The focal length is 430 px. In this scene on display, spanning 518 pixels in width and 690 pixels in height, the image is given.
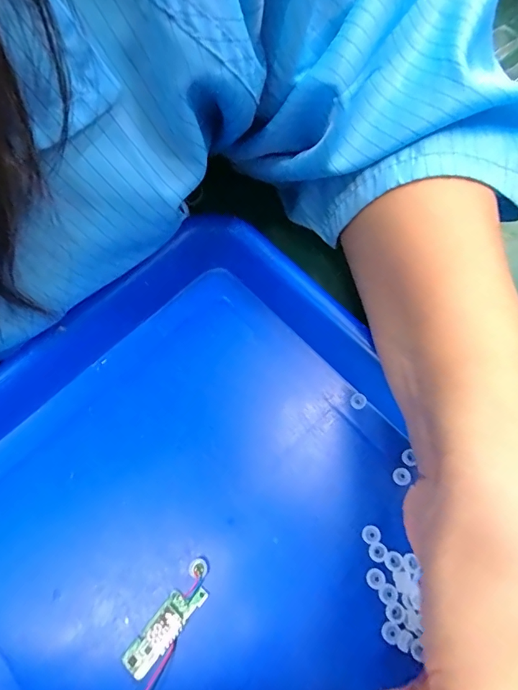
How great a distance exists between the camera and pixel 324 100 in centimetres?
16.8

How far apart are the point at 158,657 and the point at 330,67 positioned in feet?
0.80

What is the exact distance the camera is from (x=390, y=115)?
0.580ft

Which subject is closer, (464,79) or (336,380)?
(464,79)

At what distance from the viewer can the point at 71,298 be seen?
0.631 feet

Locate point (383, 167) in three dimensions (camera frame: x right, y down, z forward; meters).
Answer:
(0.052, -0.074, 0.181)

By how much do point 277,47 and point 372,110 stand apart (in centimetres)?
4.6

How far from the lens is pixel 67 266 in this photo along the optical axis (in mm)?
179

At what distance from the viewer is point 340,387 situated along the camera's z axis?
22.3 centimetres

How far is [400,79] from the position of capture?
0.18m

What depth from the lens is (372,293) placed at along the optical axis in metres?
0.19

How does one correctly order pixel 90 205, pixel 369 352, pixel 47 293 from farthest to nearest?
pixel 369 352 → pixel 47 293 → pixel 90 205

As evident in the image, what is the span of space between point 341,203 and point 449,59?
0.07 metres

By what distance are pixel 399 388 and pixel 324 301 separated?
0.202 ft

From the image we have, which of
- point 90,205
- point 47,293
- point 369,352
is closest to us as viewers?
point 90,205

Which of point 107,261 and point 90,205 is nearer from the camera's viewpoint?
point 90,205

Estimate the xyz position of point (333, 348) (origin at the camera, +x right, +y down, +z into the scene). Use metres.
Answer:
(0.037, 0.002, 0.218)

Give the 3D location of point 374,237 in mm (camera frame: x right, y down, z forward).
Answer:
(49, -46, 186)

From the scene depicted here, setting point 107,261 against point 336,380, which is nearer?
point 107,261

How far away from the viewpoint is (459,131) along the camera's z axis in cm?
17.4

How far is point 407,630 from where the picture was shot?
182 mm

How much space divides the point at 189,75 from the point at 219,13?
0.062 ft

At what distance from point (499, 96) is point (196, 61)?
11.6 cm
